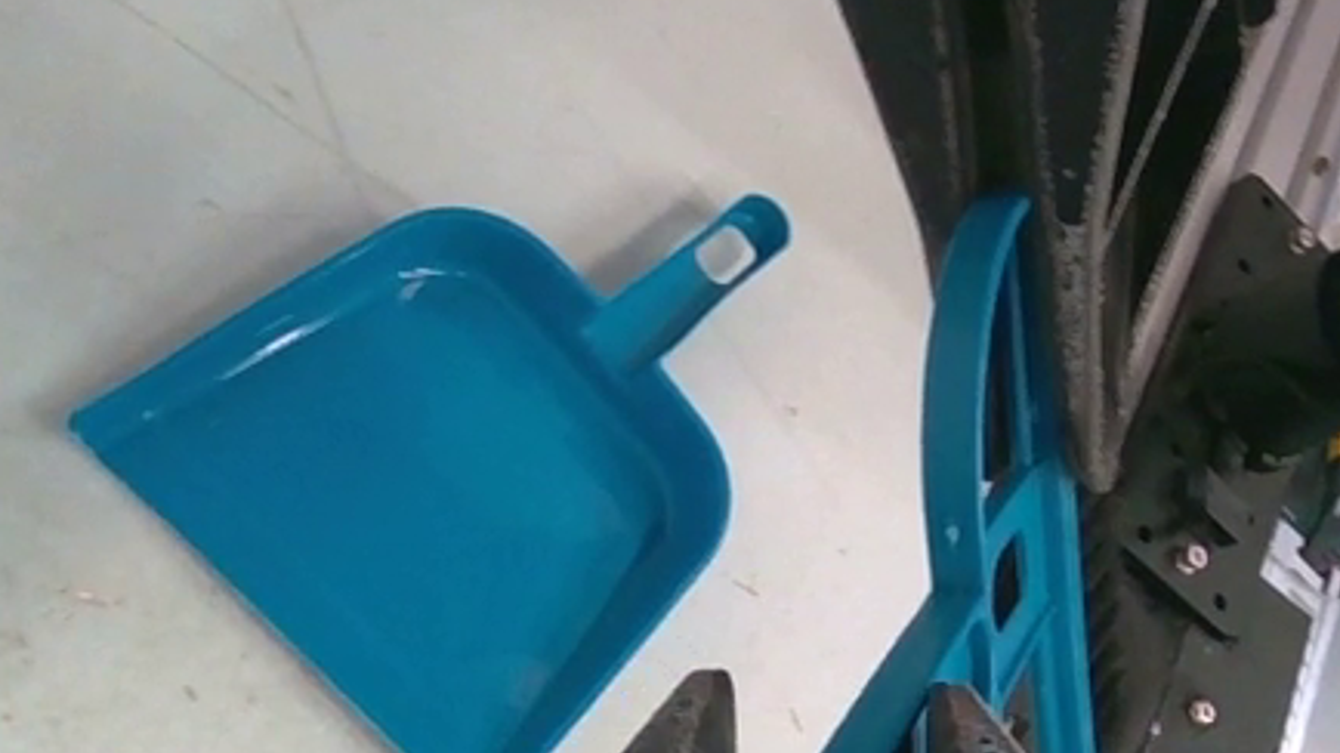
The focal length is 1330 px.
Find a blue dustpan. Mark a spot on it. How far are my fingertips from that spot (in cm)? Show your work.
Where the fingertips would meet: at (835, 706), depth ≈ 14.9 cm
Blue dustpan: at (421, 449), depth ≈ 33.2 cm
Ahead = object depth - fingertip depth = 33.2 - 14.9 = 18.3 cm
Right of the fingertips ≈ -10.6 cm
Down from the fingertips ≈ -4.3 cm
Total distance = √(ahead² + right² + down²) = √(18.3² + (-10.6)² + (-4.3)²) = 21.6 cm
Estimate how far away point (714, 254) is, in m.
0.392
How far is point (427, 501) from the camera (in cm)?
32.9
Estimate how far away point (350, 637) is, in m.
0.310
